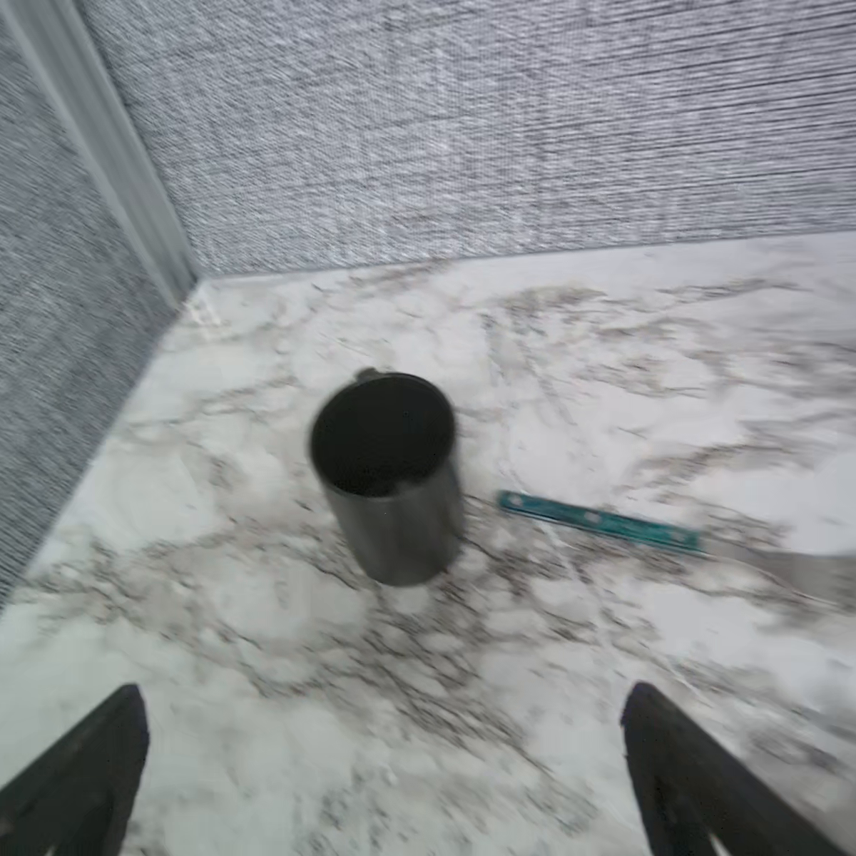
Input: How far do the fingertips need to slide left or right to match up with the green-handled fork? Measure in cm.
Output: right by 24.4
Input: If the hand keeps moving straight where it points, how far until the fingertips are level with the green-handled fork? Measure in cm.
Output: 12.6
